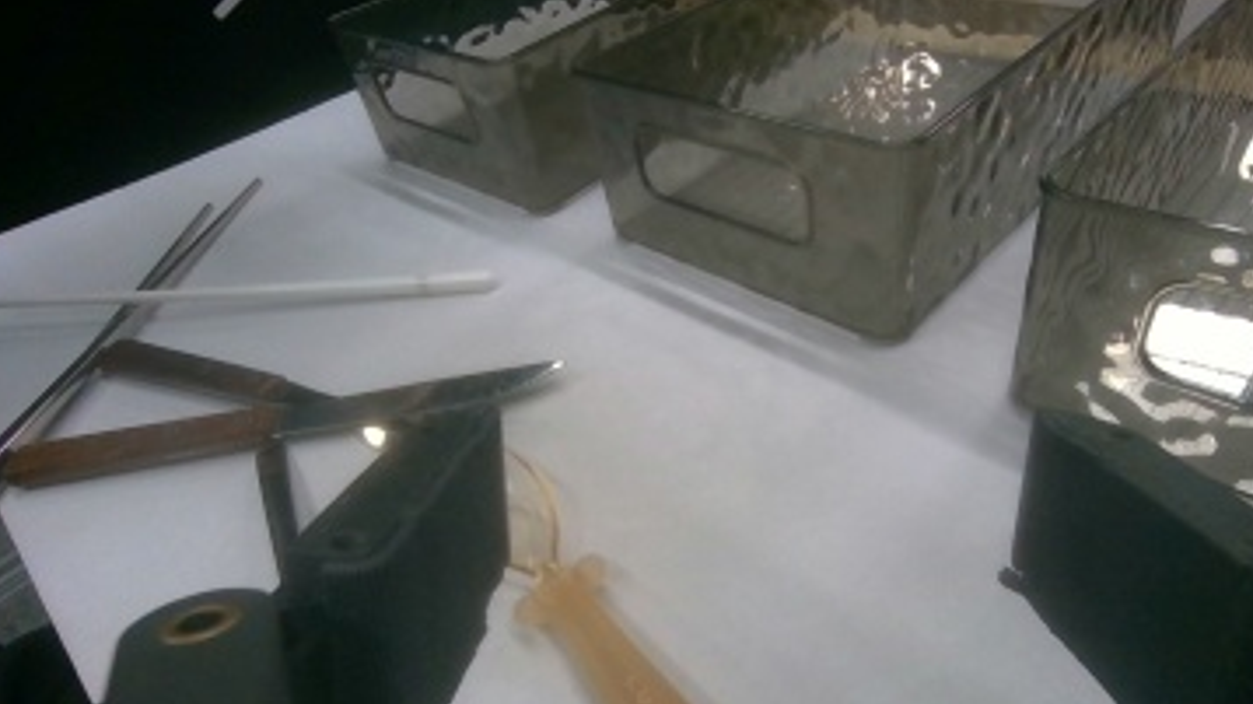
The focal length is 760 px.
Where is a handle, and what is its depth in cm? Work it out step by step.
Location: (124, 450)
Edge pixels: (4, 470), (273, 426)
Span in the image = sqrt((273 - 4)^2 + (470 - 426)^2) = 273 px
True span ≈ 10.4 cm
Depth = focal length * true span / span in the image = 760 * 10.4 / 273 = 29.0 cm
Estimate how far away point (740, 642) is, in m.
0.20
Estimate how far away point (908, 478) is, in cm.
22.8
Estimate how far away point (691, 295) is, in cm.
30.9
